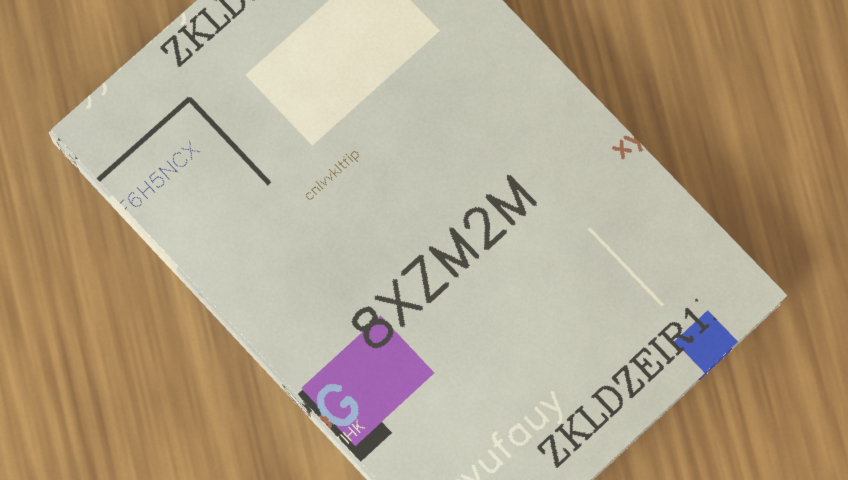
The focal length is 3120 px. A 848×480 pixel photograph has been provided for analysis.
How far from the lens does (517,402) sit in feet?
2.896

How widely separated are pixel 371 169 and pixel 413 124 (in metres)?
0.018

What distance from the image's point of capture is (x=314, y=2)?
90.4 cm

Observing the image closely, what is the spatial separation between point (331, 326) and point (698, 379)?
4.23 inches

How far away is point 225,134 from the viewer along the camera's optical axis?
89.6cm

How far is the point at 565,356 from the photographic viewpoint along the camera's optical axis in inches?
34.86

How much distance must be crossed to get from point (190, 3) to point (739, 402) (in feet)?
0.653

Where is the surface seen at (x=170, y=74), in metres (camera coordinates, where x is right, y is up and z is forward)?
(-0.073, 0.048, 0.900)

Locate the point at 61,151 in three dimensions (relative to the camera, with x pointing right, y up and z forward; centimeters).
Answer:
(-10.6, 2.6, 91.0)

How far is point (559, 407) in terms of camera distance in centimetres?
88.3

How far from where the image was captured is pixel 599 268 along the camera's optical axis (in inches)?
35.06

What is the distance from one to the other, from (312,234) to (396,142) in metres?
0.036

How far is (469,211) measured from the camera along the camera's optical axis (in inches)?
35.16

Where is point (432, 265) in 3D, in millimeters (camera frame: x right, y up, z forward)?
(2, -7, 890)

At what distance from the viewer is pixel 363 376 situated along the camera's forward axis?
88.4 centimetres

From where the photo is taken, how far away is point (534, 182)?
89.5cm

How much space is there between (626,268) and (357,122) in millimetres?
88
